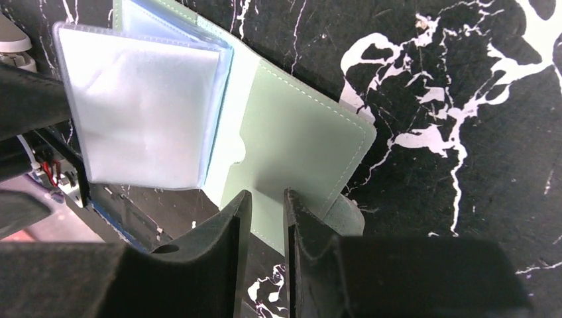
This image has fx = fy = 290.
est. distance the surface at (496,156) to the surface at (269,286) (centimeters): 16.2
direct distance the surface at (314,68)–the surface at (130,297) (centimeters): 10.5
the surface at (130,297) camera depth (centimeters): 4.0
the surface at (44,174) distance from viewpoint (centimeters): 37.5
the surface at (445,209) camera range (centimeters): 11.5
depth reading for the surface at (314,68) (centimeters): 12.0
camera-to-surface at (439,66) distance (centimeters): 9.6
